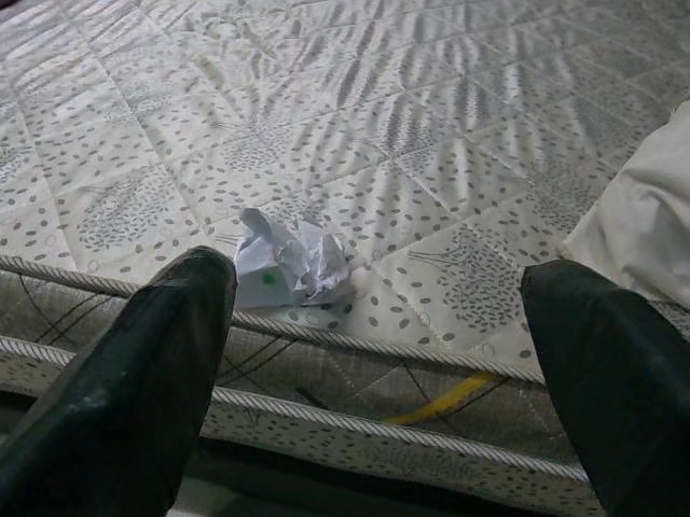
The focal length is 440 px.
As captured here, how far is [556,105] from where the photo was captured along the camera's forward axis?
21.20 inches

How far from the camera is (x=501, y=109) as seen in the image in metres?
0.526

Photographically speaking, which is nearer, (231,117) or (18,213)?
(18,213)

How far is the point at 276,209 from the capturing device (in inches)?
15.50

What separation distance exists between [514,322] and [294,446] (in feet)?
0.789

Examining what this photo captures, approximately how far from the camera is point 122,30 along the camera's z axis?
0.622m

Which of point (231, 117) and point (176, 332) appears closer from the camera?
point (176, 332)

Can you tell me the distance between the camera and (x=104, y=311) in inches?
13.06

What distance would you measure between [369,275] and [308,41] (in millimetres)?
423

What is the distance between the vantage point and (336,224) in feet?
1.263

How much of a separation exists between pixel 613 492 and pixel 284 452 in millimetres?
425

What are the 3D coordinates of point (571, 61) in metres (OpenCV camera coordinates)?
(0.325, -0.278, 0.622)

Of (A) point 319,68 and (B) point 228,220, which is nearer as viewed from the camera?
(B) point 228,220

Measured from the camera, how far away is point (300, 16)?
26.48 inches

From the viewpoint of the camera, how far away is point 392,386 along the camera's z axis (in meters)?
0.314

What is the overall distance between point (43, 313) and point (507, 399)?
35.2 cm

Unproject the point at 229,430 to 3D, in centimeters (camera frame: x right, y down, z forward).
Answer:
(-11.2, 16.9, 42.4)

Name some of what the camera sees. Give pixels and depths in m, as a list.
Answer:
- crumpled paper (288, 261): 0.286 m
- bed (431, 129): 0.487 m
